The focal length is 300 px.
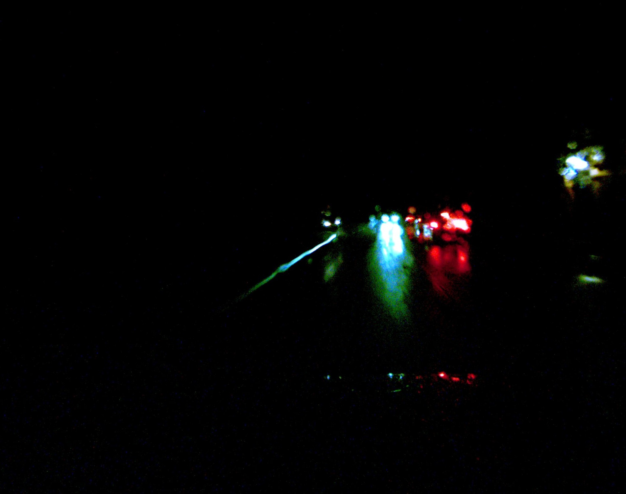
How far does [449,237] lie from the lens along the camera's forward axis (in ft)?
48.3

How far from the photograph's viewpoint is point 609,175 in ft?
48.0

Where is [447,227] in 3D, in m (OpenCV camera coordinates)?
(7.08, -0.97, 14.69)

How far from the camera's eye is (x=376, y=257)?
37.7 ft

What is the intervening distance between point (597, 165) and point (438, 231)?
12.0 meters

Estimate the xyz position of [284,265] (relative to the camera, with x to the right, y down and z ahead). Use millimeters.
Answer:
(-887, 621, 10638)

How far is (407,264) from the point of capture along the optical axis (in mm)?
9406

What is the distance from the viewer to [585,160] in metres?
18.3

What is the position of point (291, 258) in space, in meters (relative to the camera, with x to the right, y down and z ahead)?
(-0.74, 0.44, 12.27)

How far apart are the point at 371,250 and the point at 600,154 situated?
15649 mm

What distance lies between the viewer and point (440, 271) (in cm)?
801

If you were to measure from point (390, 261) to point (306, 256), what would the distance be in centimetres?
423

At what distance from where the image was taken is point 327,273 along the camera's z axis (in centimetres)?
916

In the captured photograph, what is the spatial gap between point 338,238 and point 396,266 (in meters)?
13.2

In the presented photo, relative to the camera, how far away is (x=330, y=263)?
11.3 metres

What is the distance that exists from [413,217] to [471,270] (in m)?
26.2

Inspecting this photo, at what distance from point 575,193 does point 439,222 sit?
18.2 meters

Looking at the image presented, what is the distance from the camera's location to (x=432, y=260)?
9.82 metres
